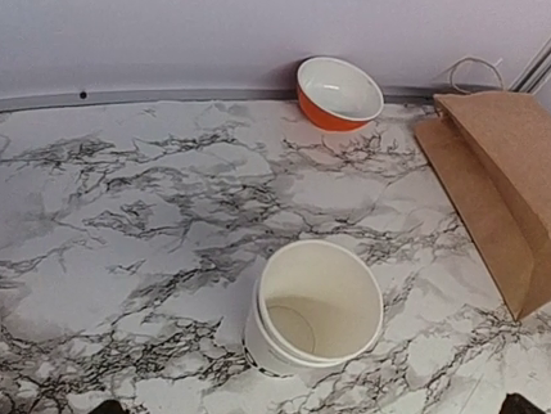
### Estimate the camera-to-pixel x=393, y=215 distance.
Approximately 513 mm.

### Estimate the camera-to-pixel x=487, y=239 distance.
Approximately 510 mm.

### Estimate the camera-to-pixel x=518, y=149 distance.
Approximately 497 mm.

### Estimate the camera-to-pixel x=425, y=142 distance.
Approximately 590 mm.

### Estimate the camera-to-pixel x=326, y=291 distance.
Approximately 341 mm.

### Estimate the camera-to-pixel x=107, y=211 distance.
Approximately 412 mm.

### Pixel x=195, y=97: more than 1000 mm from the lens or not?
No.

